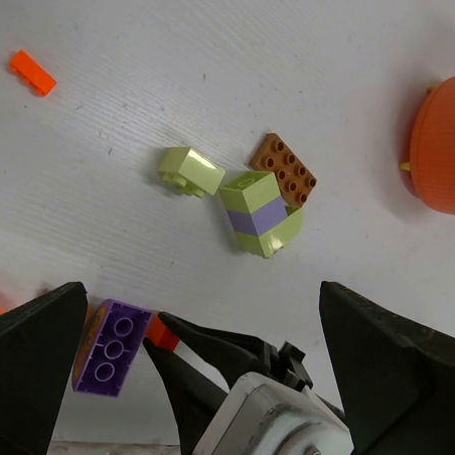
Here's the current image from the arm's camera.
Operator: Taking max over x of the image's centre point and the small orange lego seen at 34,76, which would be picked, the object or the centre?
Robot: the centre
Operator: Sweeping your gaze from the left side of the picture, which of the small pale yellow-green plastic brick seen at 184,168 or the small orange lego seen at 34,76 would you notice later?
Robot: the small pale yellow-green plastic brick
Operator: Suppose the image were accidentally flipped horizontally. Would the purple brick seen at 115,331 then show up to the left or right of the small pale yellow-green plastic brick seen at 184,168?
Robot: right
Operator: If the two vertical halves of the frame changed places, would the purple brick seen at 115,331 be found to the left of the centre line?
Robot: no
Operator: In a coordinate system for this image where y increases upward, would the small pale yellow-green plastic brick seen at 184,168 get a higher y value than the small orange lego seen at 34,76?
Robot: no
